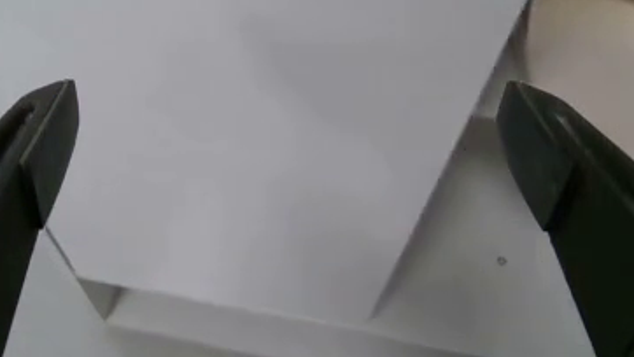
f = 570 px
Operator: Distance from the spot at pixel column 190, row 125 to the spot at pixel column 517, row 231? Give it in centimeters. Leave out the unit.
Robot: 39.5
Operator: What is the true 3D distance from the spot at pixel column 147, row 27 to the spot at pixel column 619, row 321? Give it in centimeters. Leave out the unit.
Robot: 24.0
Operator: Now determine: the spot at pixel column 147, row 27 or the spot at pixel column 517, row 231, which is farther from the camera?
Robot: spot at pixel column 517, row 231
Operator: what is distance of the spot at pixel column 279, row 329 to the camera
Give it in centimeters. Leave out the unit.
Robot: 68.0
Operator: The spot at pixel column 619, row 321 or the spot at pixel column 190, row 125: which one is farther away from the camera?
Robot: spot at pixel column 190, row 125
Operator: In terms of distance from the camera, by what margin does the spot at pixel column 126, row 198 exceed the spot at pixel column 559, row 207? Give it in centimeters. Leave out the unit.
Robot: 29.7
